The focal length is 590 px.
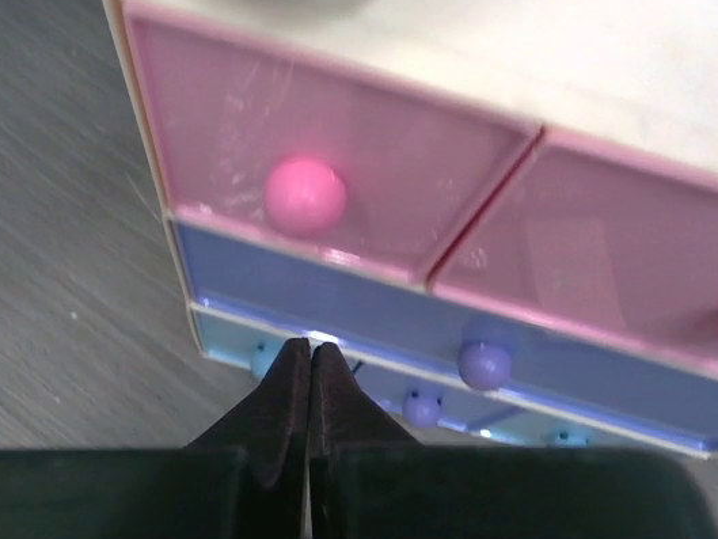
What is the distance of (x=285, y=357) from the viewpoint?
0.123 m

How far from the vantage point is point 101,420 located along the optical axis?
287 millimetres

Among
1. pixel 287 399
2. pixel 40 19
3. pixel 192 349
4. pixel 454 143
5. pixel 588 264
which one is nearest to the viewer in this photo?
pixel 287 399

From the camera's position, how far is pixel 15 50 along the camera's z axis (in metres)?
0.361

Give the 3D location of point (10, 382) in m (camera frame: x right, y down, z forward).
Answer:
(-0.178, 0.057, 0.285)

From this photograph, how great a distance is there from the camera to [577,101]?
11.0cm

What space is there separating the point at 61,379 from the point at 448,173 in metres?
0.249

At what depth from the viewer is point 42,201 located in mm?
325

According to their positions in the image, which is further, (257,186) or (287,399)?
(257,186)

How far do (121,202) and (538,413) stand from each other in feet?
0.822

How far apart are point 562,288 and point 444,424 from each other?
6.67 inches

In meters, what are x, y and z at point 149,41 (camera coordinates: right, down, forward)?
(-0.041, -0.045, 0.114)

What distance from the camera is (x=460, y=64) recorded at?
109 mm

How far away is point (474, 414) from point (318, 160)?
19.5 centimetres

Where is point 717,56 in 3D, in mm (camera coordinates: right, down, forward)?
(70, -42, 121)

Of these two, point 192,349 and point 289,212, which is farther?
point 192,349

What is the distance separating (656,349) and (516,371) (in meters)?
0.061

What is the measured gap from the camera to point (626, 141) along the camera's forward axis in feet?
0.355

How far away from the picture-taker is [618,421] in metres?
0.247

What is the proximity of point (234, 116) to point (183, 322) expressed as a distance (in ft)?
0.679

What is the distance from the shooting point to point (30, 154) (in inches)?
13.21

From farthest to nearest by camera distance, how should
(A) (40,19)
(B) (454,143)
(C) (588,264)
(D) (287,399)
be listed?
(A) (40,19) → (C) (588,264) → (B) (454,143) → (D) (287,399)

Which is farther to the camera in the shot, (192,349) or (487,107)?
(192,349)
